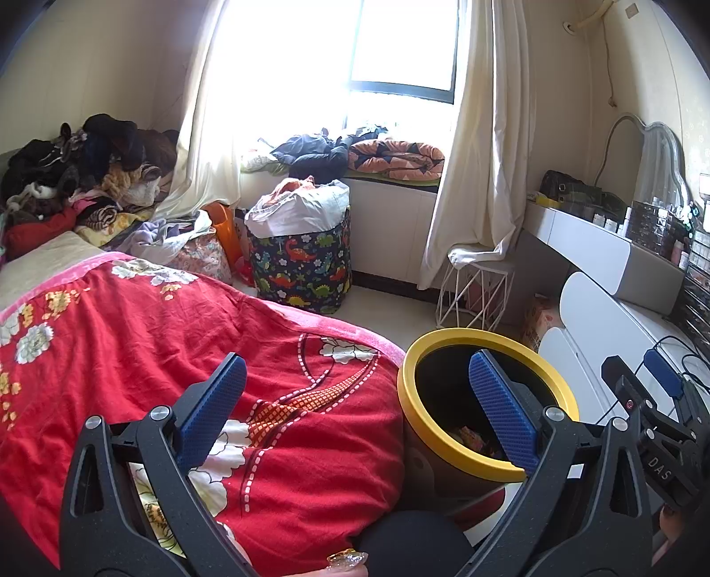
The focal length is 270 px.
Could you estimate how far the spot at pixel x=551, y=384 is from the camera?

31.3 centimetres

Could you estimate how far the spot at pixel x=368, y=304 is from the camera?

149.6 centimetres

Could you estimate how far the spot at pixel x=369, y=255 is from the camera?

157.4 centimetres

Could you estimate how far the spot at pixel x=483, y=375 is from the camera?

9.7 centimetres

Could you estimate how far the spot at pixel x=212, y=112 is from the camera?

129.1 centimetres

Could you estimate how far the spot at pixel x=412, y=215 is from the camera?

141.6 centimetres

